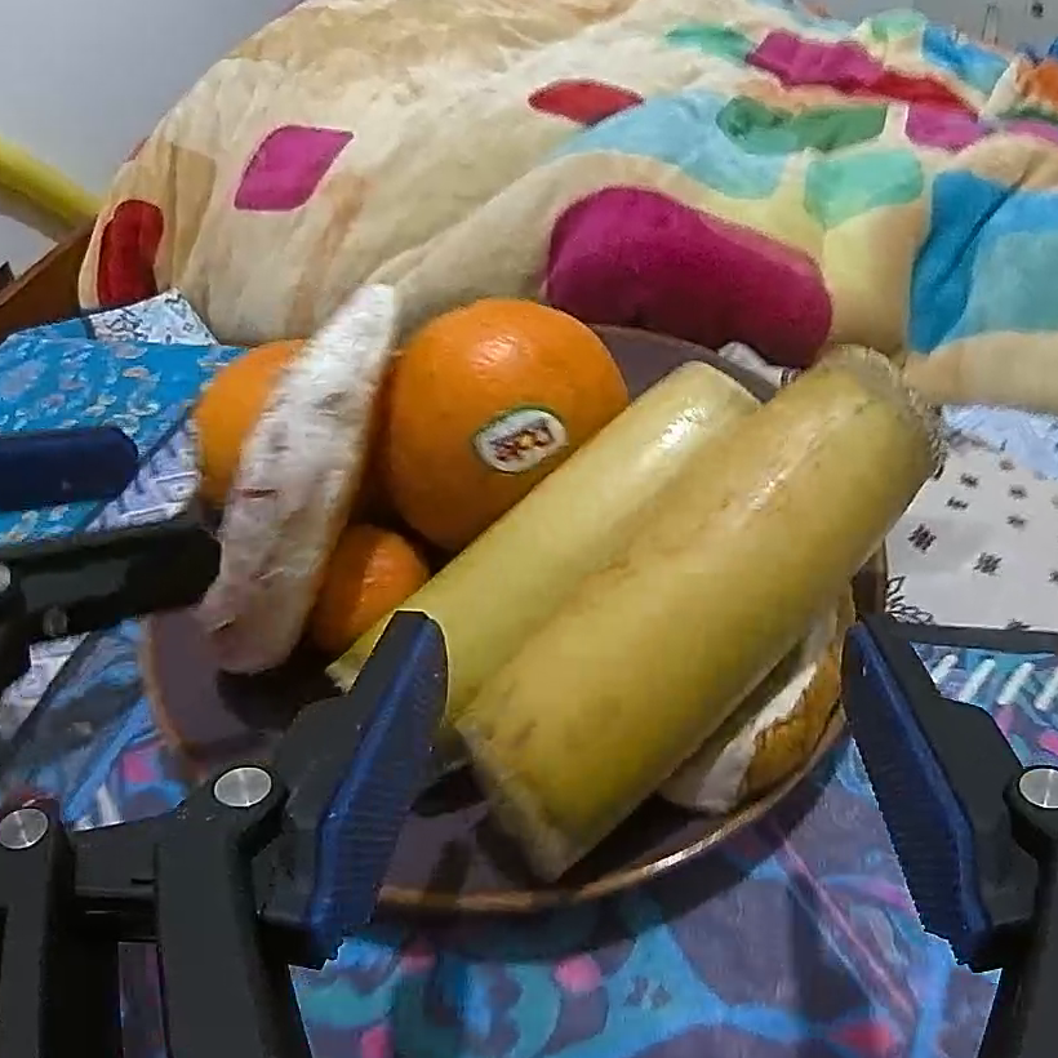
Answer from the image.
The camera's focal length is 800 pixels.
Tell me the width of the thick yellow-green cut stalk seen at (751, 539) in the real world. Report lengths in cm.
3.3 centimeters.
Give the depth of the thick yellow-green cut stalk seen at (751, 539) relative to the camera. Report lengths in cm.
13.7 centimeters.
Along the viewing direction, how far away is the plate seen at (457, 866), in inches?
5.4 inches.
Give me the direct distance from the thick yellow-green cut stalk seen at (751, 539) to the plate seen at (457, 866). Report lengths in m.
0.085 meters.
